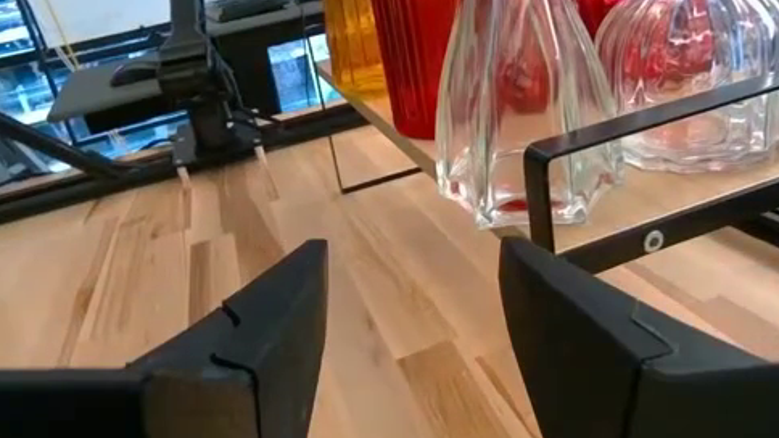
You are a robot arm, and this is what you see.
Q1. The black metal frame rail at (x=734, y=208) is on the left or the right of the end effector?
A1. Right

Q2. The yellow vase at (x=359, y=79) is on the left or the right of the end effector?
A2. Left

Q3. What's the forward offset of the yellow vase from the fingertips along the tool axis?
A3. 26.5 cm

Q4. how far ahead of the gripper tips is the black metal frame rail at (x=734, y=208) along its axis
A4. 5.7 cm

